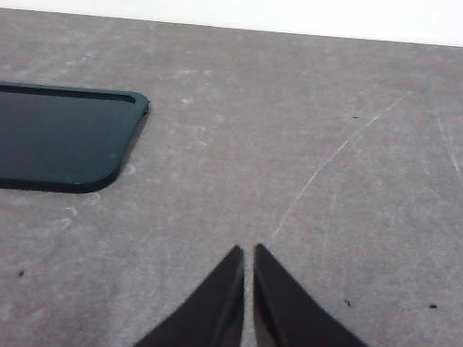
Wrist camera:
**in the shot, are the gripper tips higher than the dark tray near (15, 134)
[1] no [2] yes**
1

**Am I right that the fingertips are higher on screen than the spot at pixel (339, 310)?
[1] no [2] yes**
2

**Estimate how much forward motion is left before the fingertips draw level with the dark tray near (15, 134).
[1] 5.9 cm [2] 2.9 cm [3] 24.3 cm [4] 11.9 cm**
3

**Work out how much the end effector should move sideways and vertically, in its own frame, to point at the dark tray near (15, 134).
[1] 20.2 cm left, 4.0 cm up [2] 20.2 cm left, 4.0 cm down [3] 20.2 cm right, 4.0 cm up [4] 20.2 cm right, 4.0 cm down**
2

